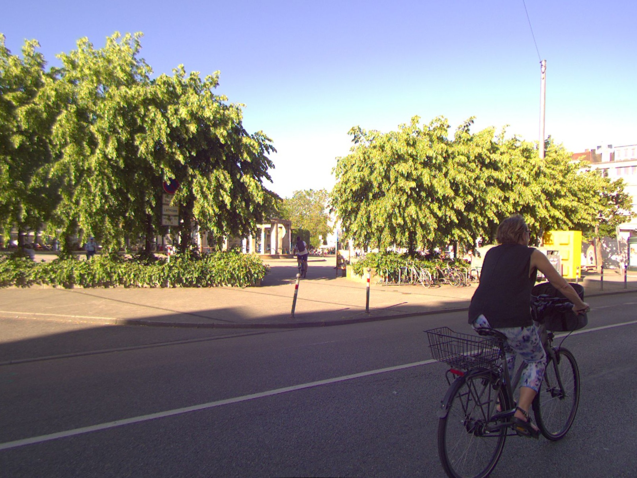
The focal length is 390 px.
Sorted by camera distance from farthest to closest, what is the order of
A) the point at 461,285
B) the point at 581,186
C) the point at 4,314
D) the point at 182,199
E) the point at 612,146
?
the point at 612,146, the point at 581,186, the point at 182,199, the point at 4,314, the point at 461,285

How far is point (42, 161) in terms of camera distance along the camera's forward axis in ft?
38.7

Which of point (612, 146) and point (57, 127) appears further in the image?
point (612, 146)

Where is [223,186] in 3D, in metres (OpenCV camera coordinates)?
(-3.28, -1.74, 13.48)

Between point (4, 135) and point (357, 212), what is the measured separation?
1212cm

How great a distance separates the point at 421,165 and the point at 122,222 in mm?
11835

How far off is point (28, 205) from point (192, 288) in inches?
221

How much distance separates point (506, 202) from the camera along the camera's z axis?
17.8 m

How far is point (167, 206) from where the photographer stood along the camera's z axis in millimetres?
13413

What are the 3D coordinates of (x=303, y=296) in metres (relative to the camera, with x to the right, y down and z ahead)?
(-0.44, 1.65, 11.73)

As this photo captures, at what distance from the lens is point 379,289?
13.5 m

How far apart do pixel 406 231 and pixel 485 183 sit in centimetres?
467

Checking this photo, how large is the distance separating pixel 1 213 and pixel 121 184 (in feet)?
12.4

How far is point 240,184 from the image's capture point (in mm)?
14402

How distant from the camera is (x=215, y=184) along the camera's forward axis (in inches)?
528

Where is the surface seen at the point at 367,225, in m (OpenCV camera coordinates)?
(2.04, -0.55, 16.49)

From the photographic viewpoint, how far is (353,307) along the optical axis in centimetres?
993

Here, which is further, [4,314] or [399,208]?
[399,208]

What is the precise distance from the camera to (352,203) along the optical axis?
1709cm

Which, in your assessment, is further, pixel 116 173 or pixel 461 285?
pixel 116 173

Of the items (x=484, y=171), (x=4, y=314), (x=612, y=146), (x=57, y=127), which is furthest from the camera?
(x=612, y=146)

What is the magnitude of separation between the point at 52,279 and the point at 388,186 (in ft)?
39.8

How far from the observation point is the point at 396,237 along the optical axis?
15.9 meters
